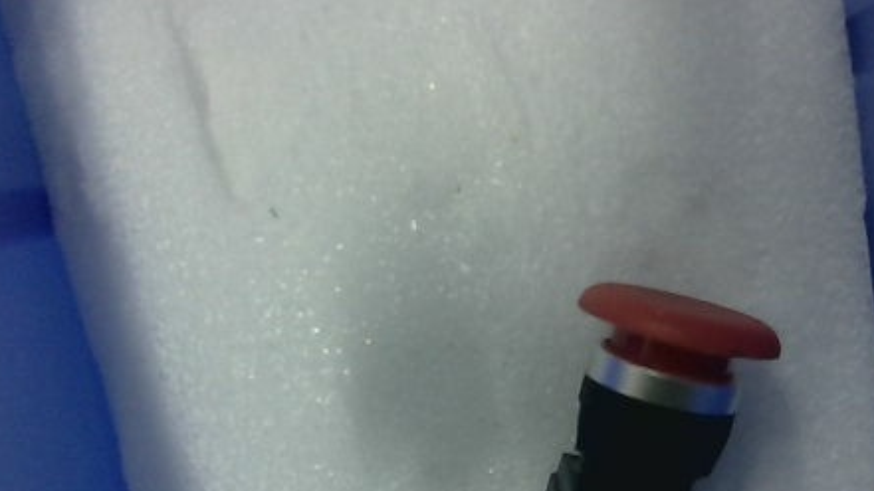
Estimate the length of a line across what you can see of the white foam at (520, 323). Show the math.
Real size ~ 17.4 cm
Opposite edges: (106, 376), (867, 280)
Apparent size = sqrt((867 - 106)**2 + (376 - 280)**2) = 767 px
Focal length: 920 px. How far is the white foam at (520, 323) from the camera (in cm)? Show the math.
Distance from the camera = focal length * real size / apparent size = 920 * 17.4 / 767 = 20.9 cm
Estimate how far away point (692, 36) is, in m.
0.194
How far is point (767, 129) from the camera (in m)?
0.196
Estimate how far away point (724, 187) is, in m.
0.200
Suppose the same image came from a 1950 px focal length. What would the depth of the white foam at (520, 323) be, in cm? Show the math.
Distance from the camera = focal length * real size / apparent size = 1950 * 17.4 / 767 = 44.2 cm
